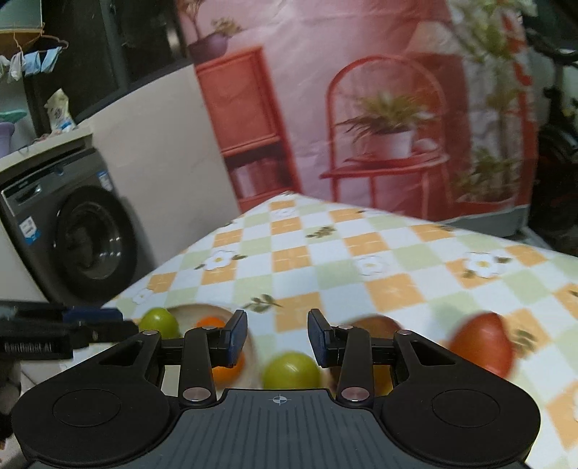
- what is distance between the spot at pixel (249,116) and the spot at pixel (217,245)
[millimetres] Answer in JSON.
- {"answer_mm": 442}
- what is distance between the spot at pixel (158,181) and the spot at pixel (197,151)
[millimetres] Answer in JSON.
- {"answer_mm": 241}
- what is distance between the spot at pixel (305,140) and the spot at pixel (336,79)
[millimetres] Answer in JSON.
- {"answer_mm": 213}
